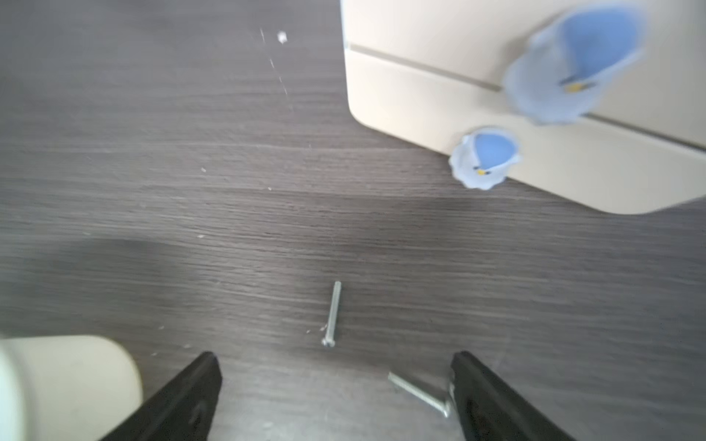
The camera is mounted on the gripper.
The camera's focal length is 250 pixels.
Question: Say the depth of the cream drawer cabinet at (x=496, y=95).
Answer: 11.1 centimetres

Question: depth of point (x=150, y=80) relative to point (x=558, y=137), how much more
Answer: 8.7 centimetres

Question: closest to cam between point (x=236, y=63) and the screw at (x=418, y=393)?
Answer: the screw at (x=418, y=393)

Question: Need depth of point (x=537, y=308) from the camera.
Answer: 13.4 centimetres

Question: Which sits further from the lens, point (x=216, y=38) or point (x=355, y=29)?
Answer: point (x=216, y=38)

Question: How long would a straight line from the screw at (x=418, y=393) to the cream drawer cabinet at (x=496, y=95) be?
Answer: 14.1 centimetres

